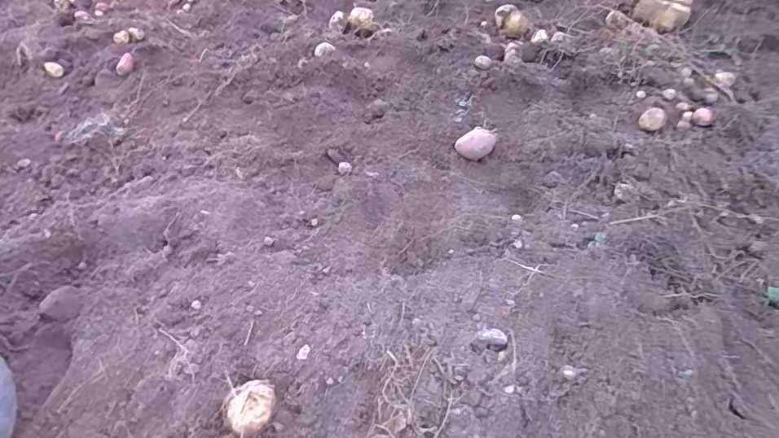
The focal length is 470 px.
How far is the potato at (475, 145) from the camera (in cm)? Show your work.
Edges: (460, 155), (494, 132)
Real size ≈ 7.5 cm
Size in pixels = √((494 - 460)² + (155 - 132)²) = 41 px
Distance = focal length × real size / size in pixels = 470 × 7.5 / 41 = 86.0 cm
